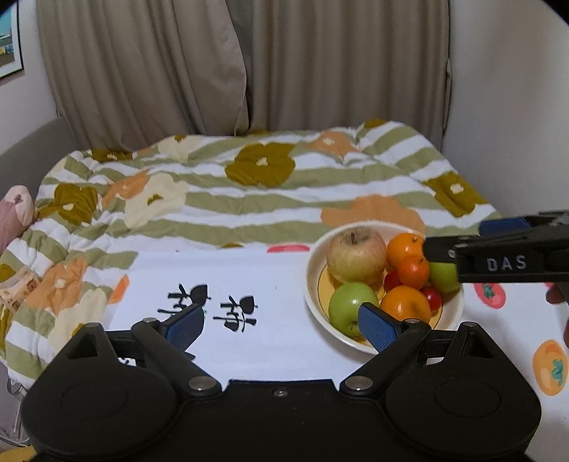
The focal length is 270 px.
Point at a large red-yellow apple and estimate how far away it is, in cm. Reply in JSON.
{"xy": [356, 255], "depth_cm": 27.8}
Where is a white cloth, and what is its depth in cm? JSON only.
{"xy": [249, 284], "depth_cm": 33.9}
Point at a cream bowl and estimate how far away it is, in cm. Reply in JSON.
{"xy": [315, 299], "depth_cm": 29.5}
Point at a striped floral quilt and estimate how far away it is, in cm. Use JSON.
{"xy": [249, 192], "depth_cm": 83.8}
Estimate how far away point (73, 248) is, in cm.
70.7
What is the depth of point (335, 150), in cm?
98.9
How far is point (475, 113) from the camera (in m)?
0.85
